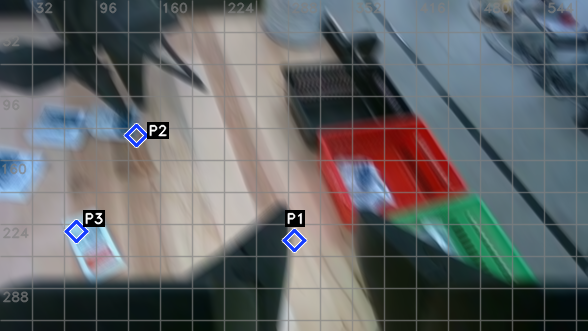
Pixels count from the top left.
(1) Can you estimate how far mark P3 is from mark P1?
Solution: around 21.4 centimetres
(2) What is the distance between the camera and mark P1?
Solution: around 32.6 centimetres
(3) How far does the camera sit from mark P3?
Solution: around 28.3 centimetres
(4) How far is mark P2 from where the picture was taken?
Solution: around 35.2 centimetres
